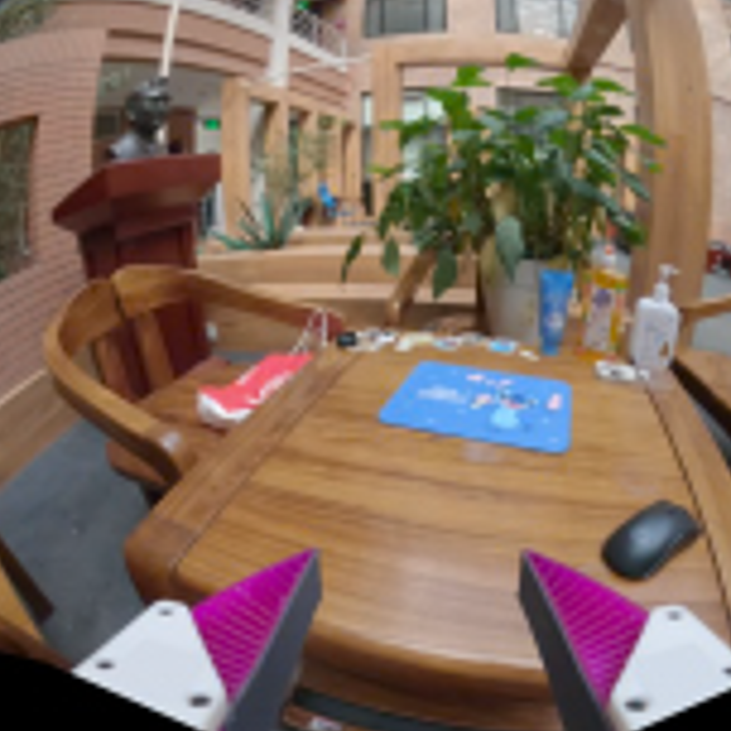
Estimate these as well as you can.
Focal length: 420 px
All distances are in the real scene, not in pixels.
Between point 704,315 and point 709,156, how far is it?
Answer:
781 millimeters
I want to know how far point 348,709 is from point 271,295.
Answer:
1023 millimeters
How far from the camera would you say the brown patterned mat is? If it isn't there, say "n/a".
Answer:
n/a
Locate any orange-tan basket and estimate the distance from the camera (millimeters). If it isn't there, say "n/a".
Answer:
n/a
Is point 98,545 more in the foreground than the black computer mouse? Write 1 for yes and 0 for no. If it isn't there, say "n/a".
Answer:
0
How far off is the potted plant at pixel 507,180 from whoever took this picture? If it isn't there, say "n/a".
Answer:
1046 millimeters
